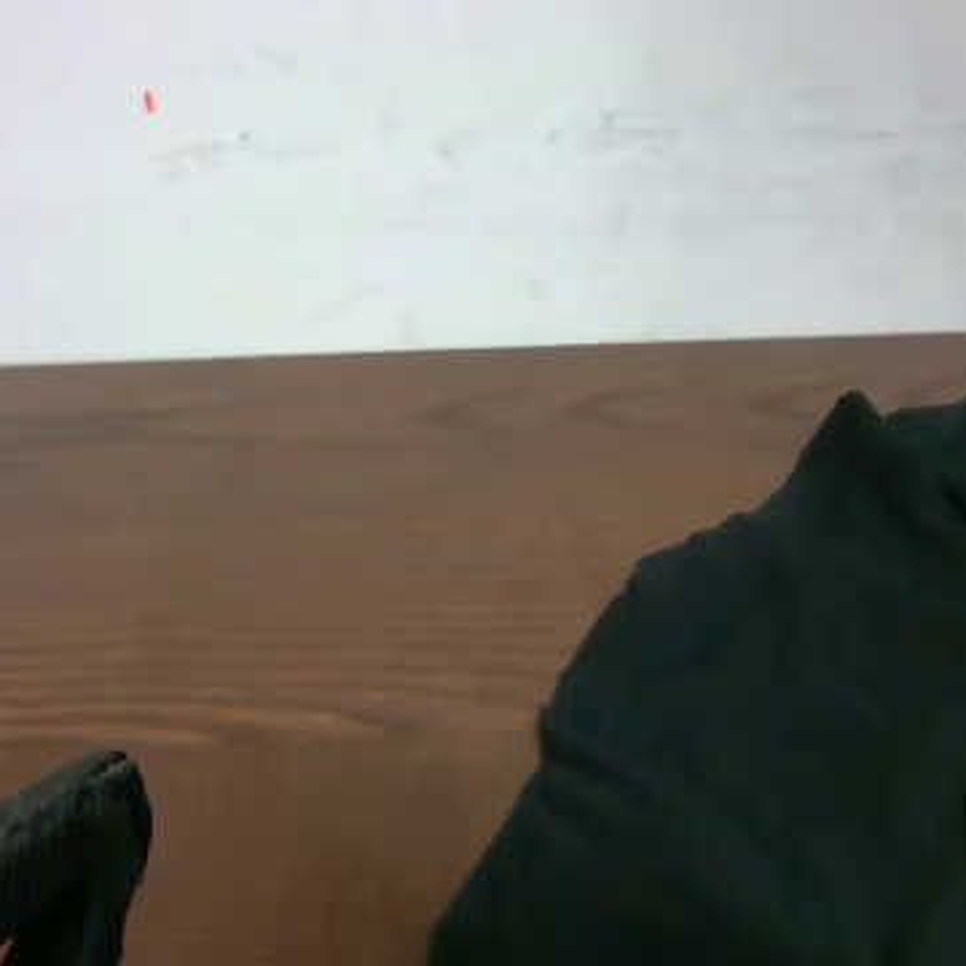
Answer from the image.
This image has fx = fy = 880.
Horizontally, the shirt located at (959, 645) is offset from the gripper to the right.
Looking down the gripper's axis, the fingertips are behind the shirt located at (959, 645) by 218 millimetres.
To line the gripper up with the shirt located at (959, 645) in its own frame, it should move 161 millimetres to the right and 142 millimetres down.
